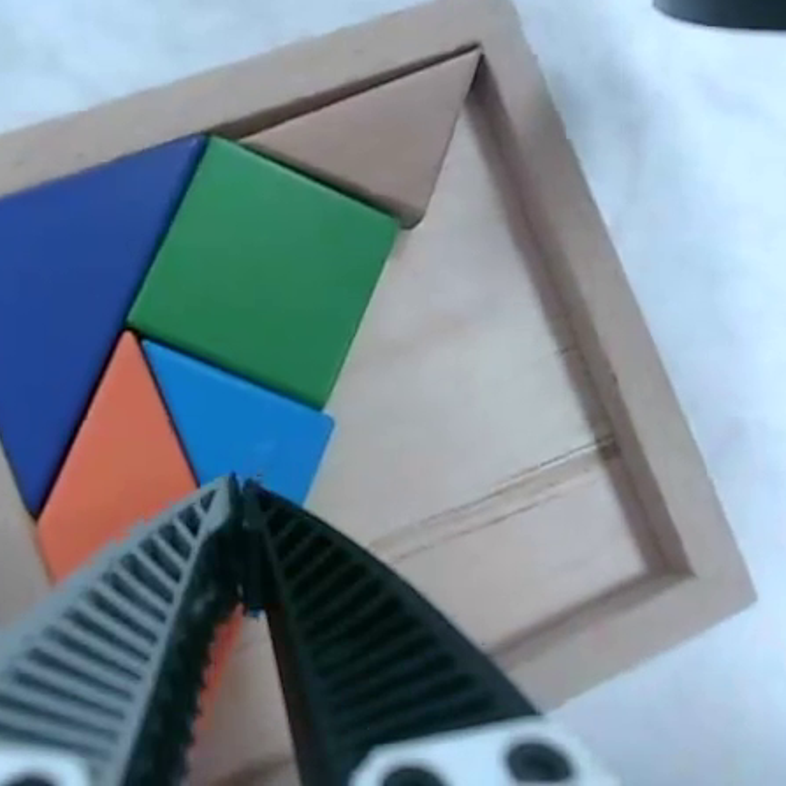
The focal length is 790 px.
The 3D distance between the light blue triangle near (240, 421) and the tan triangle near (375, 127) comes to 59 mm.
Edge to edge, the green square spans 36 mm.
The distance separating the green square near (268, 268) and the dark blue triangle near (50, 303) is roughly 37 mm.
